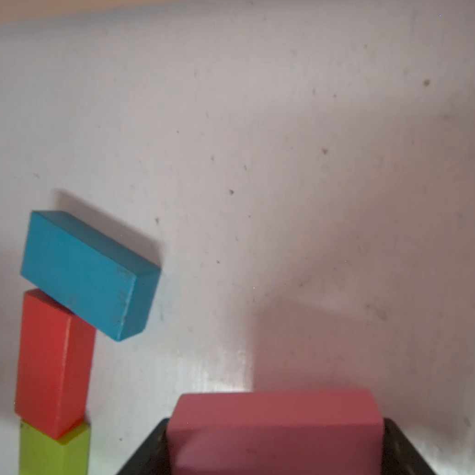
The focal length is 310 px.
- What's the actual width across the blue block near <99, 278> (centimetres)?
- It's about 3.2cm across.
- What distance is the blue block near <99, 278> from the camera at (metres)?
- 0.122m from the camera.
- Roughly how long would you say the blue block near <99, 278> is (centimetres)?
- 6.0cm or so.
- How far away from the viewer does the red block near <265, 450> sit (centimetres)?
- Roughly 8.2cm from the viewpoint.
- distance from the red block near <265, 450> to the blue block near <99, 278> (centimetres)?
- I get 8.8cm.
